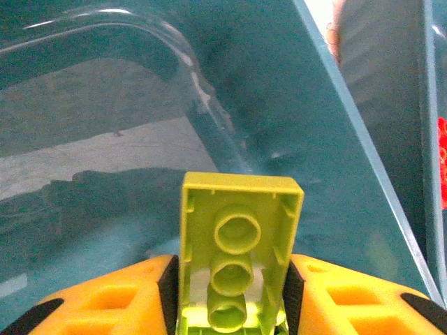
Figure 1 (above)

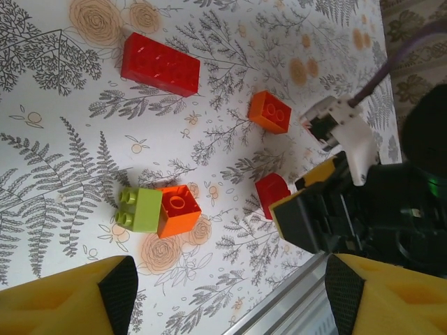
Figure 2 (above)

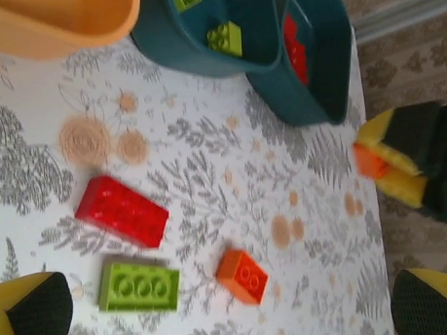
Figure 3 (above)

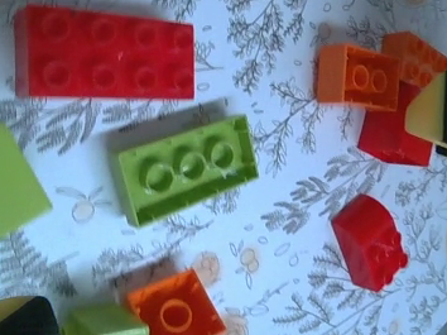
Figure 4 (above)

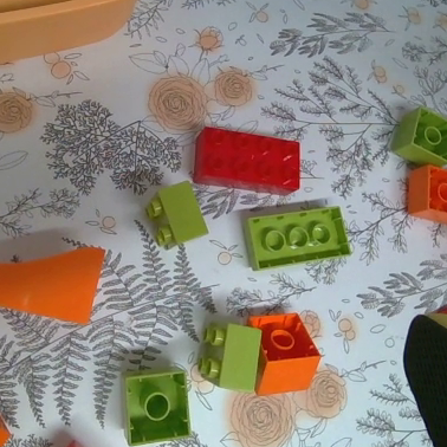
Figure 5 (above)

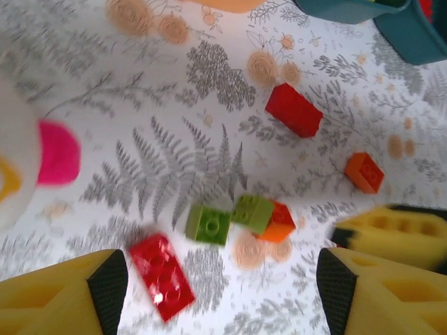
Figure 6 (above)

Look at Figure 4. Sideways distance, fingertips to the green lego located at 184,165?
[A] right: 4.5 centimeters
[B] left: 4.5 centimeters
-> B
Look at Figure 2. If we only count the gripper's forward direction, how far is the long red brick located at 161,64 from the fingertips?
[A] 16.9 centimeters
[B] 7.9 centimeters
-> A
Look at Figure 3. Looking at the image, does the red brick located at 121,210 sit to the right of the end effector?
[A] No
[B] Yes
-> A
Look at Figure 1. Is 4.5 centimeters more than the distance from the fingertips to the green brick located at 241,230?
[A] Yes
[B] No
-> A
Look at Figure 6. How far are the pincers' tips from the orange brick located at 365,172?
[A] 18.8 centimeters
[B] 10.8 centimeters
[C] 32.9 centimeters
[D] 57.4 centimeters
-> C
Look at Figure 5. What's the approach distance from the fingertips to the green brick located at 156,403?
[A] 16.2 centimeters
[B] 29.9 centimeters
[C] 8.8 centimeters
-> C
